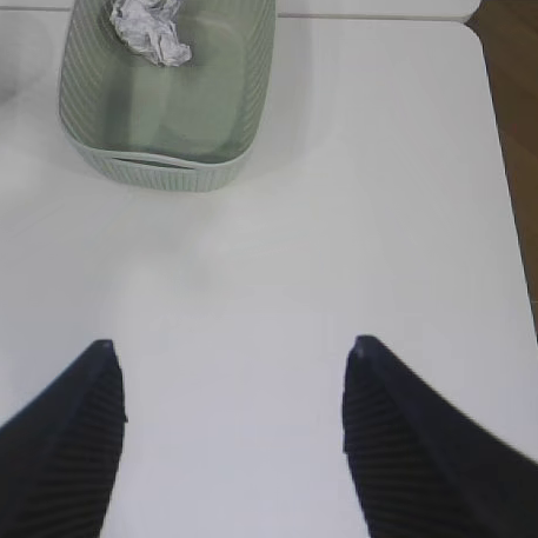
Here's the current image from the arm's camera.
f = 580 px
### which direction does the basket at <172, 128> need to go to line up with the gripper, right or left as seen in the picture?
Right.

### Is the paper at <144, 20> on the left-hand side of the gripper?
Yes.

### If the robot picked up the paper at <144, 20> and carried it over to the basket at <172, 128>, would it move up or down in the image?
Down.

